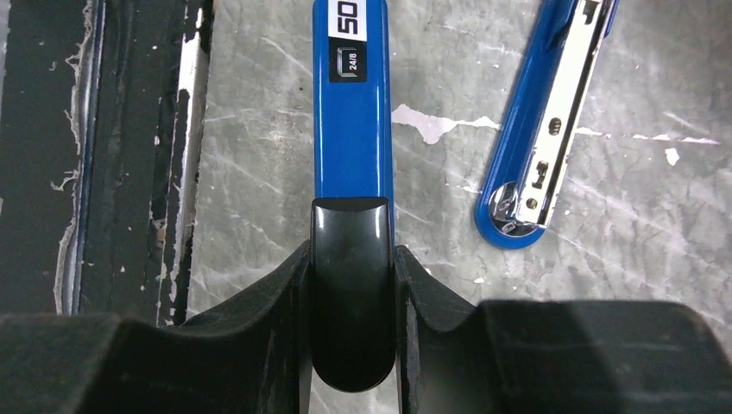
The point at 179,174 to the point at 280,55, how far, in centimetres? 8.9 centimetres.
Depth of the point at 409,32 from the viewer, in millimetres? 204 millimetres.
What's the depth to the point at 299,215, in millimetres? 209 millimetres.
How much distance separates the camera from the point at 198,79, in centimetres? 21.4 centimetres.
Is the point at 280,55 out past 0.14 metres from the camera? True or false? True.
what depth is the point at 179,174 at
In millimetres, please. 215 millimetres.
